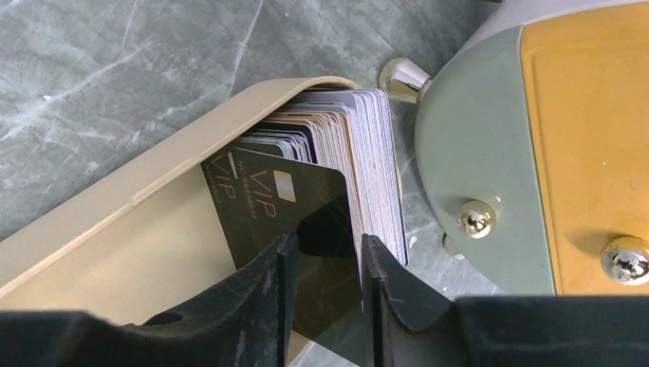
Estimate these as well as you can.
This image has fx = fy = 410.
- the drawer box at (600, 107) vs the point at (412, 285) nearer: the point at (412, 285)
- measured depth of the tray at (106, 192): 14.2cm
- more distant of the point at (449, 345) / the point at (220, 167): the point at (220, 167)
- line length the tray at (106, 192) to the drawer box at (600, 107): 18.5cm
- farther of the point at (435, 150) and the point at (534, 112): the point at (435, 150)
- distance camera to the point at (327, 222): 14.8cm
